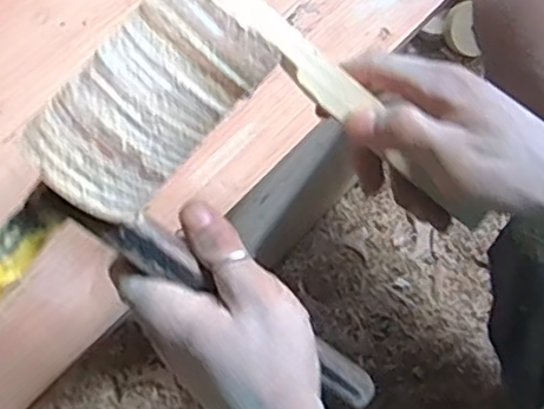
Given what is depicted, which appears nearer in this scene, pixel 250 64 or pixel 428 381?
pixel 250 64

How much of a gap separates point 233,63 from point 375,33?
0.188m

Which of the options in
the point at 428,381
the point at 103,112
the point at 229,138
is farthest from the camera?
the point at 428,381

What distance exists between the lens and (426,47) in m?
0.758

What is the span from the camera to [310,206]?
594 mm

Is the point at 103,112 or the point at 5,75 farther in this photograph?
the point at 5,75

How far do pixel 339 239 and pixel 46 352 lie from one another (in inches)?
13.87

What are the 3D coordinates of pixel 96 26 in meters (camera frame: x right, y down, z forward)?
(-0.119, -0.124, 0.475)

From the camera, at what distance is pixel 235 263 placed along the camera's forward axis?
1.073 ft

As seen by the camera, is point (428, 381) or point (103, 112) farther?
point (428, 381)

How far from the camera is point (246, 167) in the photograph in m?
0.444

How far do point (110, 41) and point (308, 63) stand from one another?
88 mm

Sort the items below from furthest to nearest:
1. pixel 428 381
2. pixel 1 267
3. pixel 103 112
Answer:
pixel 428 381, pixel 1 267, pixel 103 112

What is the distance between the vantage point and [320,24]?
45.6 cm

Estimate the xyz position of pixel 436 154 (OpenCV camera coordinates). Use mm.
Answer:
(75, -23, 297)

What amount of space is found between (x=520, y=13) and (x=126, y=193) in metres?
0.265

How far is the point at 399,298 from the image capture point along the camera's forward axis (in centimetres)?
71.5

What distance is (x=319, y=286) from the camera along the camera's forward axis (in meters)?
0.726

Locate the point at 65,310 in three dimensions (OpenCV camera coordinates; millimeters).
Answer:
(-123, 62, 442)

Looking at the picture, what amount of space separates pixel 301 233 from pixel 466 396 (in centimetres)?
27.1

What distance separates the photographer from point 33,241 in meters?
0.326

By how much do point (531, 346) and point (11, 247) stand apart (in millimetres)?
352

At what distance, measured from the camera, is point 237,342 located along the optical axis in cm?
31.0
